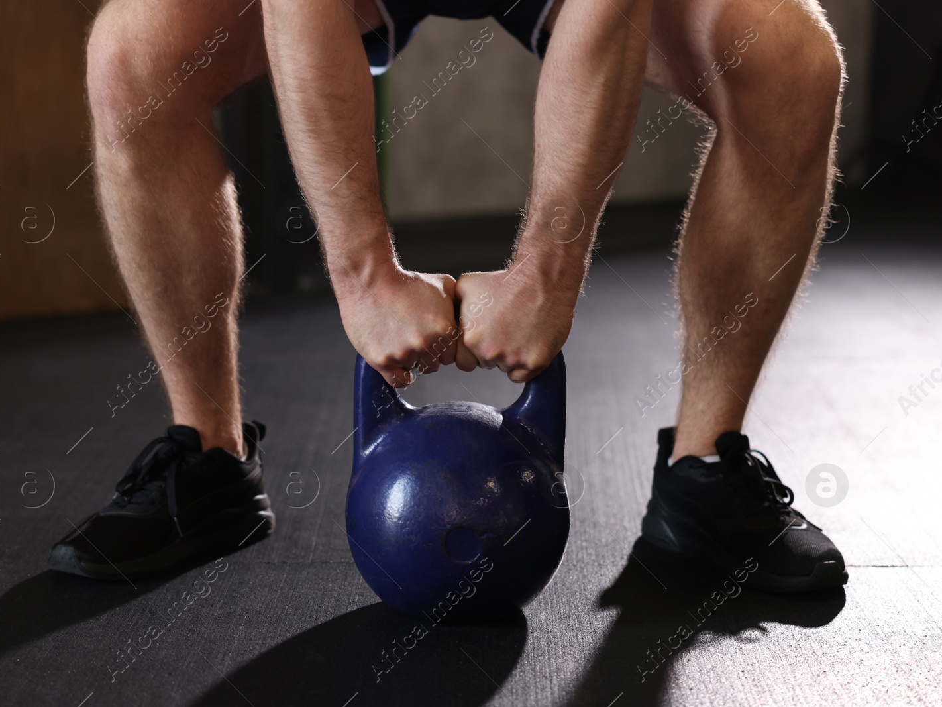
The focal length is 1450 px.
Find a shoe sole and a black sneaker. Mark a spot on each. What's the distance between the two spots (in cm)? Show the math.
Shoe sole: pixel (179, 551), depth ~ 141.6 cm
Black sneaker: pixel (173, 511), depth ~ 142.3 cm
Difference across the image ~ 3.9 cm
Depth difference = 142.3 - 141.6 = 0.7 cm
Distance = sqrt(difference across the image**2 + depth difference**2) = sqrt(3.9**2 + 0.7**2) = 4.0 cm
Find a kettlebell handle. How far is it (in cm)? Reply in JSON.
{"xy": [520, 413], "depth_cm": 129.1}
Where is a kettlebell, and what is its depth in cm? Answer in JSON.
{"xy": [458, 499], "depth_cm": 121.8}
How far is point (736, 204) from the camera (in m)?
1.426
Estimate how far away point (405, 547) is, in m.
1.231
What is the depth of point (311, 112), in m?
1.264
